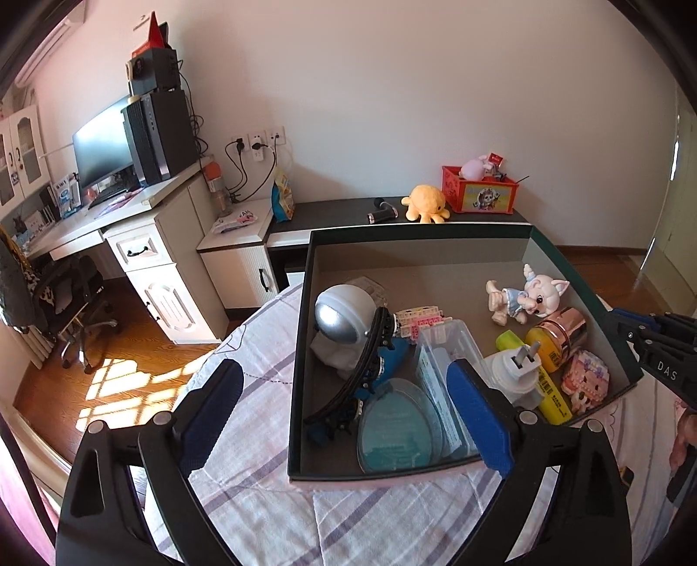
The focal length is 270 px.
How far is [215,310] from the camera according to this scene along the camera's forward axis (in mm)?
1120

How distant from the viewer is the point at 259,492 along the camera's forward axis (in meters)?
0.14

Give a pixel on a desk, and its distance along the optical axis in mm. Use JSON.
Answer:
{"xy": [130, 218], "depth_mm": 707}

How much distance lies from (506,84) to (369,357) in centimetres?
146.7

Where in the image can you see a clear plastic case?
(440, 362)

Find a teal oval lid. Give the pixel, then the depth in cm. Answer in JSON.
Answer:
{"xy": [396, 430], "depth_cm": 15.2}

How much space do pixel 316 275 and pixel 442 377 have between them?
0.16 meters

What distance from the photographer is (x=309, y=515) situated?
12.7 centimetres

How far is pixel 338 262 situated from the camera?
0.30 m

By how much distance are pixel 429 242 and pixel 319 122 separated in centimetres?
101.4

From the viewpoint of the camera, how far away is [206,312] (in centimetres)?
104.0

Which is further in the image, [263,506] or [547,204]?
[547,204]

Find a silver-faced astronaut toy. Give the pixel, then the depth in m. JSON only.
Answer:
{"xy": [344, 317], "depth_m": 0.177}

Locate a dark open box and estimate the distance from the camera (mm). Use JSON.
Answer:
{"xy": [310, 279], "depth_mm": 234}

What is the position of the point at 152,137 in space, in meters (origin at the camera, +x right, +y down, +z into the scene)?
(-0.714, -0.559, 0.697)

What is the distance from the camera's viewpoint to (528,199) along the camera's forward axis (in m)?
1.25

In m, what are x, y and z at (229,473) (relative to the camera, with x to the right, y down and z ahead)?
(-0.083, 0.136, 0.147)

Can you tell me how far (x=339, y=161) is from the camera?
114.7cm

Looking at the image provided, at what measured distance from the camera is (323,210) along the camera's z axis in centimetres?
117.6

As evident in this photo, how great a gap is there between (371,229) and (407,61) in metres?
1.10

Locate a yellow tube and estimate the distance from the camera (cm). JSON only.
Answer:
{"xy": [549, 387], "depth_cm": 16.0}

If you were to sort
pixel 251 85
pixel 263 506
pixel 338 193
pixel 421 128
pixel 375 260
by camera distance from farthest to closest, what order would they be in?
pixel 338 193, pixel 421 128, pixel 251 85, pixel 375 260, pixel 263 506

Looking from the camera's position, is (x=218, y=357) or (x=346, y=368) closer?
(x=346, y=368)
